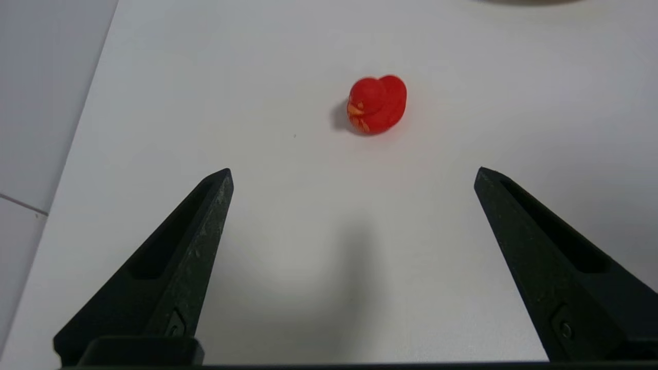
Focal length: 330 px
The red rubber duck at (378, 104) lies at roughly 23.5cm from the camera.
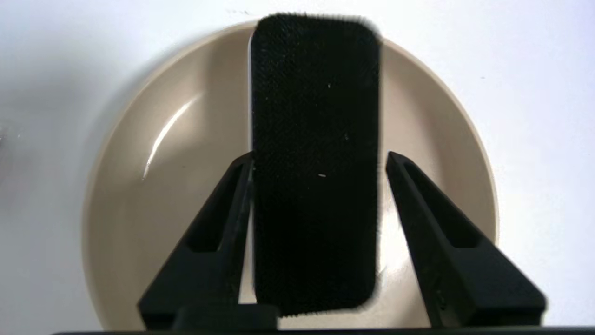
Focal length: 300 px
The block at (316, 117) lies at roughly 11.1cm from the camera.
